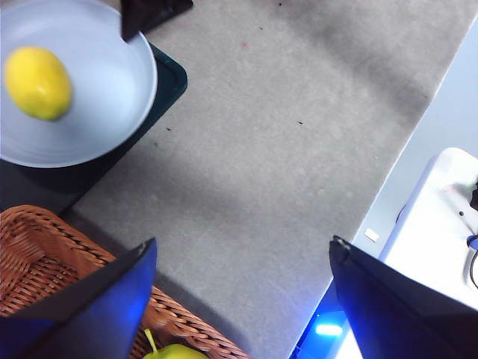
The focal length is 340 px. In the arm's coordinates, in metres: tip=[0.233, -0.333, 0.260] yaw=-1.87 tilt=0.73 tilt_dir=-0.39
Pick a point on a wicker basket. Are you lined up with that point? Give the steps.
Wicker basket: pixel (45, 255)
Spot straight below the gripper: (225, 288)
Gap right in the image ≈ -0.184 m
Gap up in the image ≈ 0.031 m
Image right, in the arm's axes = (cos(yaw), sin(yaw)) = (cos(-1.87), sin(-1.87)) = (-0.295, -0.956)
Image up, in the arm's axes = (-sin(yaw), cos(yaw)) = (0.956, -0.295)
Move = gap right × image right + gap up × image up = -0.184 × (-0.295, -0.956) + 0.031 × (0.956, -0.295) = (0.084, 0.167) m
New position = tip + move = (0.233, -0.333) + (0.084, 0.167) = (0.317, -0.166) m
Length of the move = √(0.084² + 0.167²) = 0.187 m
Lined up (within 0.02 m)? 0.187 ≥ 0.02, so no
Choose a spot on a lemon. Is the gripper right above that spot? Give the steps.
Lemon: pixel (37, 83)
Spot straight below the gripper: (225, 288)
Gap right in the image ≈ -0.194 m
Gap up in the image ≈ 0.190 m
Image right, in the arm's axes = (cos(yaw), sin(yaw)) = (cos(-1.87), sin(-1.87)) = (-0.295, -0.956)
Image up, in the arm's axes = (-sin(yaw), cos(yaw)) = (0.956, -0.295)
Move = gap right × image right + gap up × image up = -0.194 × (-0.295, -0.956) + 0.190 × (0.956, -0.295) = (0.239, 0.129) m
New position = tip + move = (0.233, -0.333) + (0.239, 0.129) = (0.472, -0.204) m
Length of the move = √(0.239² + 0.129²) = 0.272 m
Lined up (within 0.02 m)? 0.272 ≥ 0.02, so no
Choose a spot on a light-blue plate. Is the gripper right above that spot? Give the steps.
Light-blue plate: pixel (113, 90)
Spot straight below the gripper: (225, 288)
Gap right in the image ≈ -0.142 m
Gap up in the image ≈ 0.228 m
Image right, in the arm's axes = (cos(yaw), sin(yaw)) = (cos(-1.87), sin(-1.87)) = (-0.295, -0.956)
Image up, in the arm's axes = (-sin(yaw), cos(yaw)) = (0.956, -0.295)
Move = gap right × image right + gap up × image up = -0.142 × (-0.295, -0.956) + 0.228 × (0.956, -0.295) = (0.260, 0.068) m
New position = tip + move = (0.233, -0.333) + (0.260, 0.068) = (0.493, -0.265) m
Length of the move = √(0.260² + 0.068²) = 0.269 m
Lined up (within 0.02 m)? 0.269 ≥ 0.02, so no
